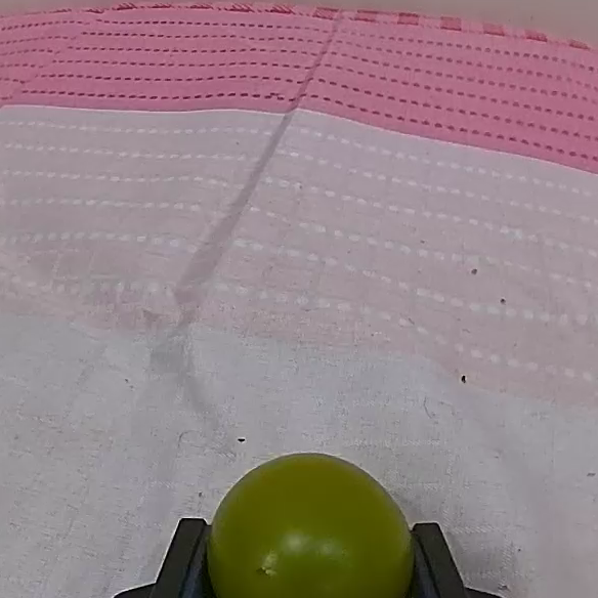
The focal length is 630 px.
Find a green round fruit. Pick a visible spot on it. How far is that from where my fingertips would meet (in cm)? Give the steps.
Where the fingertips would meet: at (314, 548), depth ~ 12.9 cm
Green round fruit: at (306, 544), depth ~ 10.0 cm
Forward = object depth - fingertip depth = 10.0 - 12.9 = -2.9 cm
Right of the fingertips ~ -0.2 cm
Down from the fingertips ~ -0.9 cm
Distance = sqrt(forward**2 + right**2 + down**2) = sqrt((-2.9)**2 + (-0.2)**2 + (-0.9)**2) = 3.0 cm
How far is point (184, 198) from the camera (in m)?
0.207
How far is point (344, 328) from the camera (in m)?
0.169
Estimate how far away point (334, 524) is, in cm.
10.3
